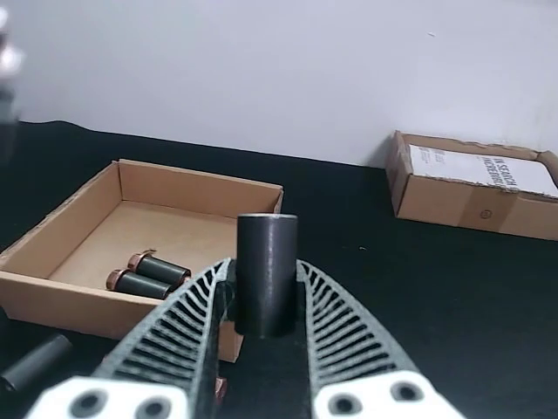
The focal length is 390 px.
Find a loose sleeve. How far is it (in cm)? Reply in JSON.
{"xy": [35, 362], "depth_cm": 23.1}
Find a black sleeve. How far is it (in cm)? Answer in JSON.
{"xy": [266, 245], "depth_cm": 12.0}
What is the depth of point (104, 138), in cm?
52.6
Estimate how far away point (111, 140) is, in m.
0.521
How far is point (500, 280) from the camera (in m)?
0.338
